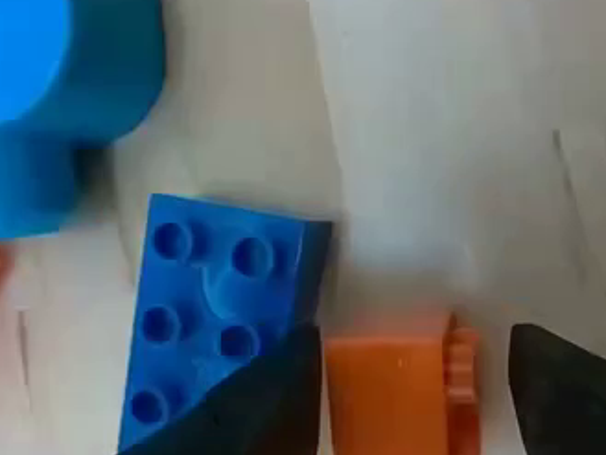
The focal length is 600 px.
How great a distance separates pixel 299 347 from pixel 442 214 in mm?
45

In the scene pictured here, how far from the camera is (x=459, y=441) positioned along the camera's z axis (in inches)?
3.82

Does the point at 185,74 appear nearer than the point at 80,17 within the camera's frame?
No

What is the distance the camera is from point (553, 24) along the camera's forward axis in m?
0.115

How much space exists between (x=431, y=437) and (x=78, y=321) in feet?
0.301

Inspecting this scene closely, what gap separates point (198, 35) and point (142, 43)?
0.042 feet

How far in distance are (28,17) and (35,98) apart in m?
0.014

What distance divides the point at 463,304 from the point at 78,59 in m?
0.087

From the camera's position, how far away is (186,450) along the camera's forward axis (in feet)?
0.208

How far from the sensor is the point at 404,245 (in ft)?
0.406

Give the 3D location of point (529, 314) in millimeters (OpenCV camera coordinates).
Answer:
(46, 18, 117)

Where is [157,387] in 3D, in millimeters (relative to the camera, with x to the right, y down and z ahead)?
(-27, 31, 116)

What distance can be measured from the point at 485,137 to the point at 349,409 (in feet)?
0.199

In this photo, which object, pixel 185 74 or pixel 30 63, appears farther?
pixel 185 74

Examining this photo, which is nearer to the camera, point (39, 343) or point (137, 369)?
point (137, 369)

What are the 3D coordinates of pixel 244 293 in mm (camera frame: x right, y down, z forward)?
(-11, 13, 113)

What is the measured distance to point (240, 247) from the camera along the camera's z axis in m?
0.113

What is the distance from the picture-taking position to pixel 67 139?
12.9 centimetres

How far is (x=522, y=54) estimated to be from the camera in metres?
0.116

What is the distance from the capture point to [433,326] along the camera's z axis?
0.106 metres

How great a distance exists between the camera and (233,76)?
134 millimetres
